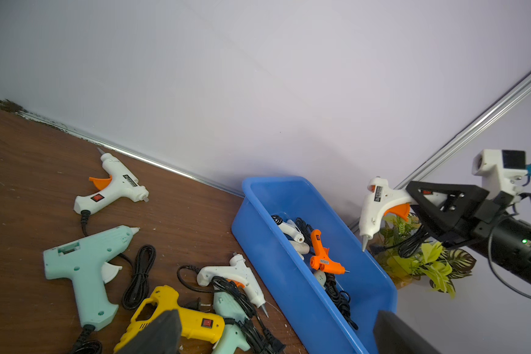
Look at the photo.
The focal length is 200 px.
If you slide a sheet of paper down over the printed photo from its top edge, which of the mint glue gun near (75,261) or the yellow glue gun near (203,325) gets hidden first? the mint glue gun
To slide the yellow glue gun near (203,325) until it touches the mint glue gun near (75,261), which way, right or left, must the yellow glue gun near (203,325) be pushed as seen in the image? left
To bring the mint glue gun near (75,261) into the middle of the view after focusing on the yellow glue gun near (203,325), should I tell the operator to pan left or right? left
